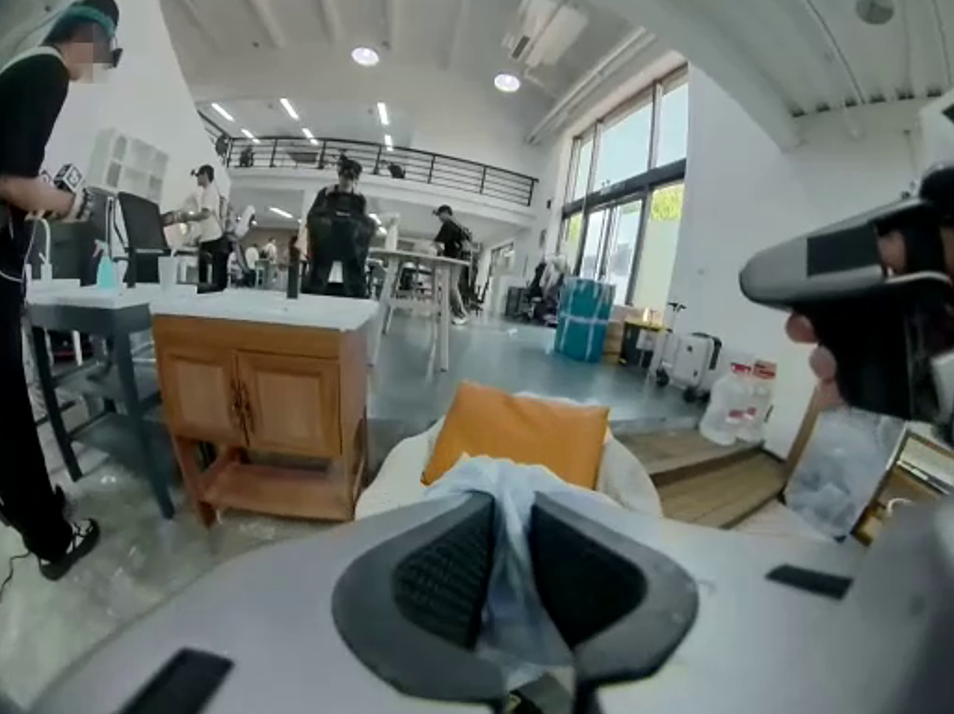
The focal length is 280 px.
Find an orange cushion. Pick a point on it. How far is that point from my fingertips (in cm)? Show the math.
Where the fingertips would meet: at (527, 482), depth: about 11.0 cm
Orange cushion: at (532, 430), depth: about 84.4 cm
Ahead = object depth - fingertip depth = 84.4 - 11.0 = 73.4 cm
Right of the fingertips: about 6.7 cm
Down from the fingertips: about 18.3 cm
Straight-line distance = sqrt(ahead^2 + right^2 + down^2) = sqrt(73.4^2 + 6.7^2 + 18.3^2) = 75.9 cm
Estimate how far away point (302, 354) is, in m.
0.595
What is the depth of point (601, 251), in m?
4.791
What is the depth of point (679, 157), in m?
3.077
